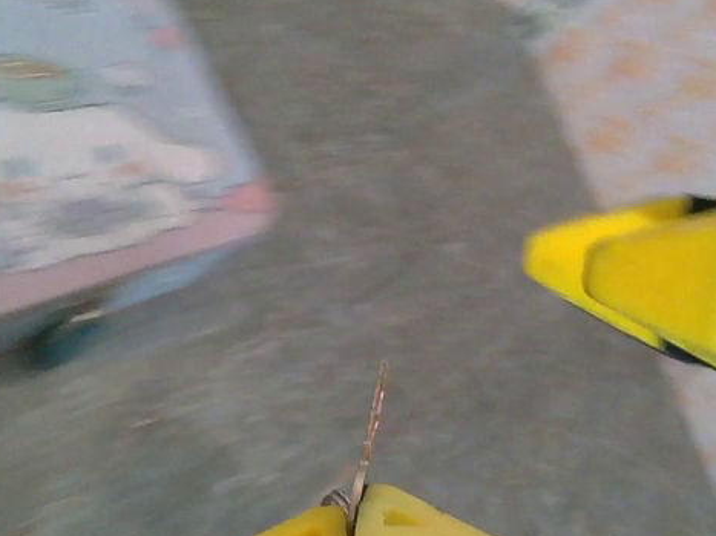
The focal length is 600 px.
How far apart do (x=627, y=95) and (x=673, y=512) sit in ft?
1.69

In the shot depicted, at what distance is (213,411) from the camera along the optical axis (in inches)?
11.63

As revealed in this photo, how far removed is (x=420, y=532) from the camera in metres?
0.08

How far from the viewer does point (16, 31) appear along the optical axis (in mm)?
220

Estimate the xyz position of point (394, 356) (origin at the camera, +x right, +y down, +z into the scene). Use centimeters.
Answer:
(2.4, 5.9, 40.3)

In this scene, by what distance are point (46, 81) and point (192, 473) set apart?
177mm

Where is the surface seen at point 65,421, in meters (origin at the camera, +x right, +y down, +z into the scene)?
(-0.123, 0.065, 0.246)

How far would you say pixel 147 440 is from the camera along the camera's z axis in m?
0.27

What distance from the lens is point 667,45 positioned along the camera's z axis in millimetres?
769

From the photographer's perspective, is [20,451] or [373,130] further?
[373,130]

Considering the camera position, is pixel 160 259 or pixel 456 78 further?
pixel 456 78

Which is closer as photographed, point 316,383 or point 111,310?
point 111,310

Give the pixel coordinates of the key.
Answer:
[371,424]

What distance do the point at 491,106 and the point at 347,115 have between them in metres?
0.26

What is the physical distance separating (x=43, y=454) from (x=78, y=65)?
0.15 meters

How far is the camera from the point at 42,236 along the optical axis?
0.20 m

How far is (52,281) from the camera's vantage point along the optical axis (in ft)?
0.63

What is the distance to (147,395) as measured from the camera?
27.5 cm
